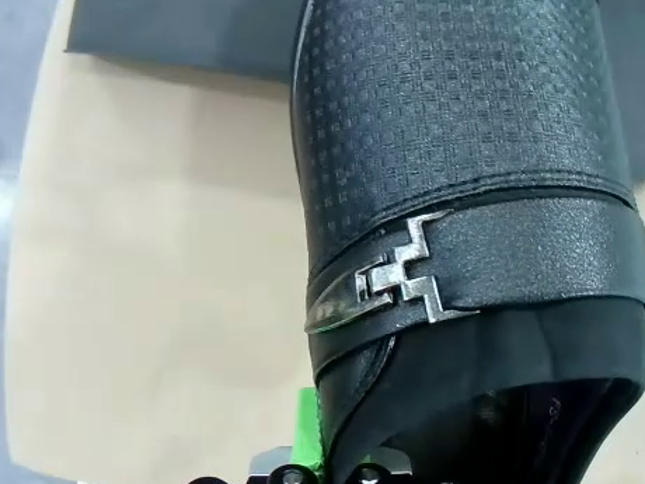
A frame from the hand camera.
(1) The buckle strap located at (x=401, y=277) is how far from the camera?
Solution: Roughly 3.8 inches from the viewpoint.
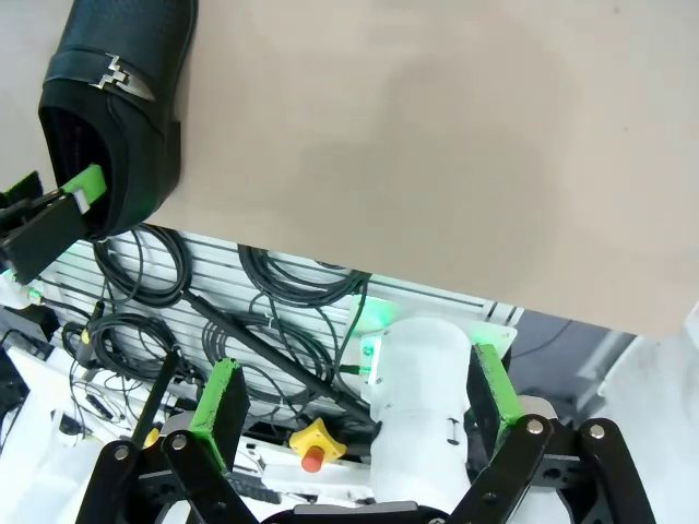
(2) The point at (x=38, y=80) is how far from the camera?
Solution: Roughly 10.3 inches from the viewpoint.
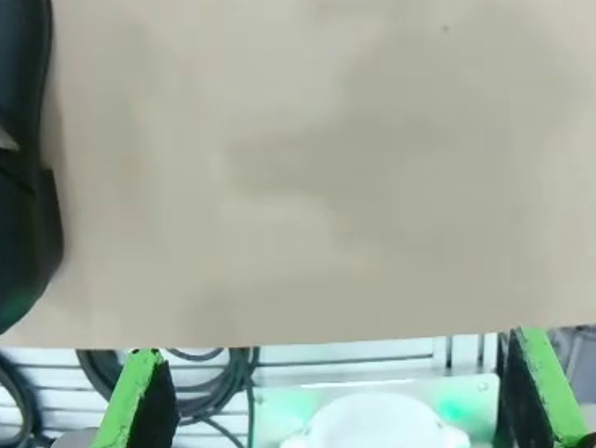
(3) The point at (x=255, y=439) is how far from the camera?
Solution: Roughly 22.5 inches from the viewpoint.
